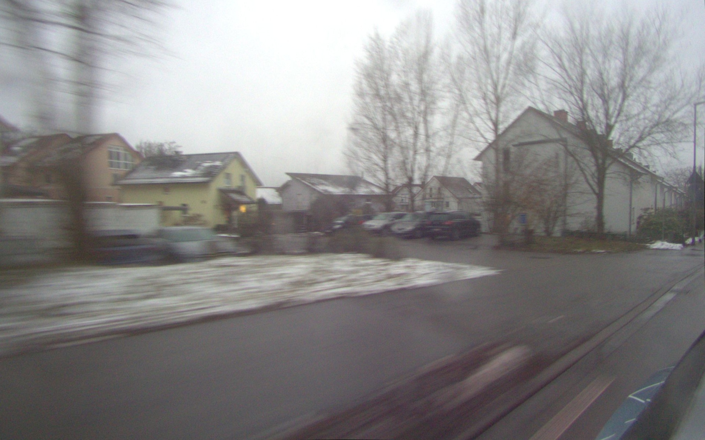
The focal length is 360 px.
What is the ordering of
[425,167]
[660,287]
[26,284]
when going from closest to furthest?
[26,284]
[660,287]
[425,167]

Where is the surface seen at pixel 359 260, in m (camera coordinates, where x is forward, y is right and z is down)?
(9.89, 0.33, 1.16)

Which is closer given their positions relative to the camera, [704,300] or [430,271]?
[704,300]

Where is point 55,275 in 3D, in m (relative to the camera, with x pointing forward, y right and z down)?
(5.90, -4.73, 0.93)

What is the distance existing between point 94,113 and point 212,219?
89.7 feet

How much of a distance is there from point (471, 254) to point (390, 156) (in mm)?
18386

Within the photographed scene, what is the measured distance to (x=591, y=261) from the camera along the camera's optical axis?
11590 mm

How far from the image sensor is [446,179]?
81.3 feet

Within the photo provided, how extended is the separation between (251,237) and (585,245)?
14725mm

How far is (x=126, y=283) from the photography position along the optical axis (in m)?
5.77

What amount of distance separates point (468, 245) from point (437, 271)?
824 cm

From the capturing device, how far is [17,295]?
187 inches

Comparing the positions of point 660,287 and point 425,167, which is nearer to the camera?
point 660,287

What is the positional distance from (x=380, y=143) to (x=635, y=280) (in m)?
25.7

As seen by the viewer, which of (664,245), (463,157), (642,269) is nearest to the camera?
(642,269)

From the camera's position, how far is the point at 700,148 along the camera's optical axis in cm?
1844

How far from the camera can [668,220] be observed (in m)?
22.3

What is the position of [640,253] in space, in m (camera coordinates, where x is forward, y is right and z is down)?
(14.70, 11.82, 1.47)

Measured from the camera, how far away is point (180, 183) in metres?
35.8

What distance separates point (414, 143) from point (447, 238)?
8.12 meters

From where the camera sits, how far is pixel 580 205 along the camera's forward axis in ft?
91.9

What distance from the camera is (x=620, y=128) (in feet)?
59.1

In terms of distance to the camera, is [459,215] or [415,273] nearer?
[415,273]
